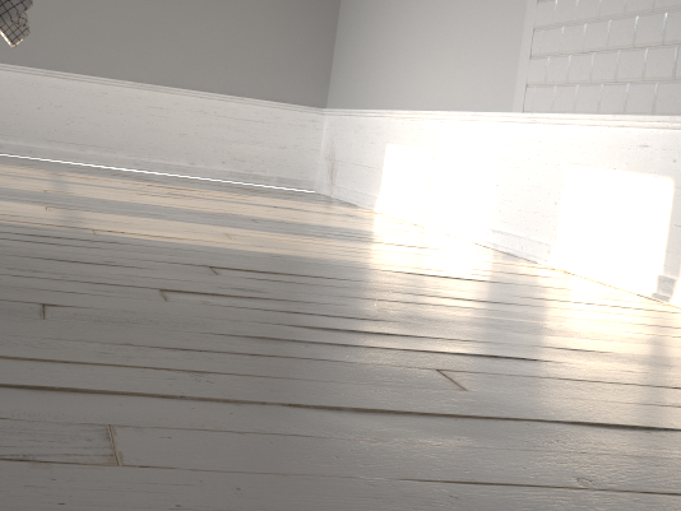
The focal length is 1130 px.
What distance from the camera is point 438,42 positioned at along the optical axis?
5930mm

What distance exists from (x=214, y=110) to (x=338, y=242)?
12.6 ft

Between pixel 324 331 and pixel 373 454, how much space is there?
83cm

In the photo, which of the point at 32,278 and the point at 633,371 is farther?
the point at 32,278

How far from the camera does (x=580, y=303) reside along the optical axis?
10.6ft

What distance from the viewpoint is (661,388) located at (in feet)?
6.84

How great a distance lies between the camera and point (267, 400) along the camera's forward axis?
5.18 ft

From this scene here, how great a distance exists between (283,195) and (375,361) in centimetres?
504

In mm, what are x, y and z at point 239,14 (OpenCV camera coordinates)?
(-709, -1683, 7772)

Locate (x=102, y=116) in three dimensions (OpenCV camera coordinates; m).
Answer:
(-1.62, -0.95, 7.61)

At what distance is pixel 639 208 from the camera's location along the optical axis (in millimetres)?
3854

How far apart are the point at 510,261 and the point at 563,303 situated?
3.82 feet

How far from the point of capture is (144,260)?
2.91m

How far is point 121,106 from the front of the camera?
764 centimetres

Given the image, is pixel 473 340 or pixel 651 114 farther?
pixel 651 114

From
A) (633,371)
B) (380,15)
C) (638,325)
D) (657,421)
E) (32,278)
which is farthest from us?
(380,15)

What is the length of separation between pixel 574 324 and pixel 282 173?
17.6 feet

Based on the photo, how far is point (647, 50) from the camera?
3846 millimetres

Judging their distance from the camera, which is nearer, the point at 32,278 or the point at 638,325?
the point at 32,278

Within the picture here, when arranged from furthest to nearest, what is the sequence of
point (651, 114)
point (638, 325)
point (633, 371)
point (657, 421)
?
point (651, 114)
point (638, 325)
point (633, 371)
point (657, 421)

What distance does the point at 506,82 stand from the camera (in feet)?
16.5

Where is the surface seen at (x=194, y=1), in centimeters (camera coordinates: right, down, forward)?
(-101, -175, 768)

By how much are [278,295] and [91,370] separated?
1.01 meters
